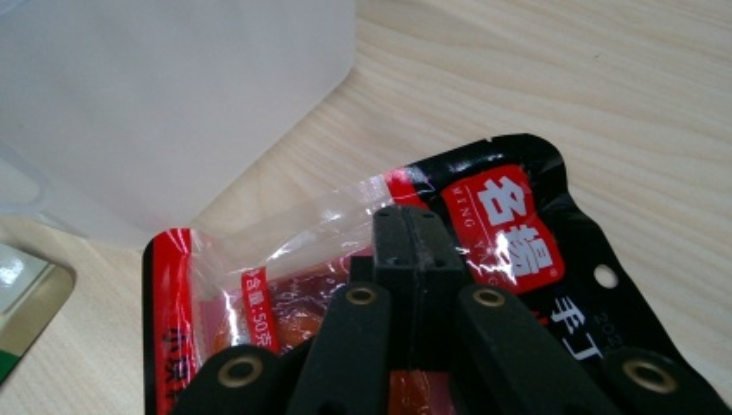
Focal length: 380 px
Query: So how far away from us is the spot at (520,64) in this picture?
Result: 169mm, roughly.
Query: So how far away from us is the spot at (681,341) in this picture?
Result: 113mm, roughly.
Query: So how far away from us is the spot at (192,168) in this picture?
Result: 123mm, roughly.
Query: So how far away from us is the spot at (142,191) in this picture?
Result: 111mm, roughly.
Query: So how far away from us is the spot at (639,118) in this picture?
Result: 151mm, roughly.
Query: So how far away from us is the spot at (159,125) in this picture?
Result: 102mm, roughly.
